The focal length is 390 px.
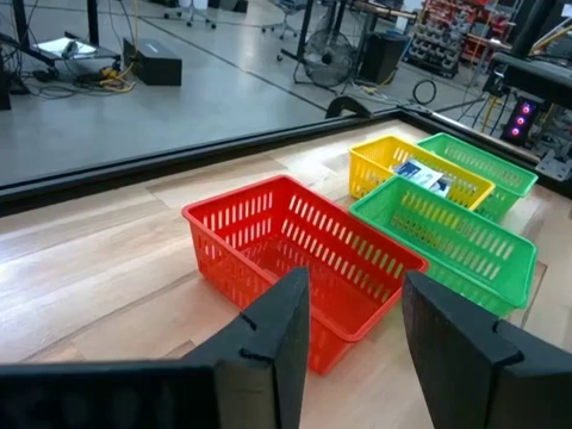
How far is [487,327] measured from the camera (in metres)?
0.07

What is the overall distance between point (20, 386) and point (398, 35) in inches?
151.12

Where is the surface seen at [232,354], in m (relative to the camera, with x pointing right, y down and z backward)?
(-0.008, 0.022, -0.062)

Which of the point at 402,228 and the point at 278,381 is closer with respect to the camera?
the point at 278,381

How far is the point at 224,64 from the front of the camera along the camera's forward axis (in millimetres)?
3679

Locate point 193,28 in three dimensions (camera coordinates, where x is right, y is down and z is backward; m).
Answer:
(-1.030, -2.109, -4.489)

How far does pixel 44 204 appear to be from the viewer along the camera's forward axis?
0.37 meters

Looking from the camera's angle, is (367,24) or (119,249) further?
(367,24)

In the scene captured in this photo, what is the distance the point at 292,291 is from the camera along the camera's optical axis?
0.09 metres

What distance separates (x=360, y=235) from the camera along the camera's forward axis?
32.3cm

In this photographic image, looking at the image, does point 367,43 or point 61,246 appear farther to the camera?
point 367,43

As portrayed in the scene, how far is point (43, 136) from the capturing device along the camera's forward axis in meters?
2.12

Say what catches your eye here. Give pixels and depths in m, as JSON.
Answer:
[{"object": "red bin", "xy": [298, 256], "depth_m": 0.366}]

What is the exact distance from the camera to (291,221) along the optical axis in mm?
372

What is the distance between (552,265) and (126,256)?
46.4cm

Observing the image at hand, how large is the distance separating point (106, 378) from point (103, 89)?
3134 mm

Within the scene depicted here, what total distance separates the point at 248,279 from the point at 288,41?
464.4 cm

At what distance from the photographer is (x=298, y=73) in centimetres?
370.5
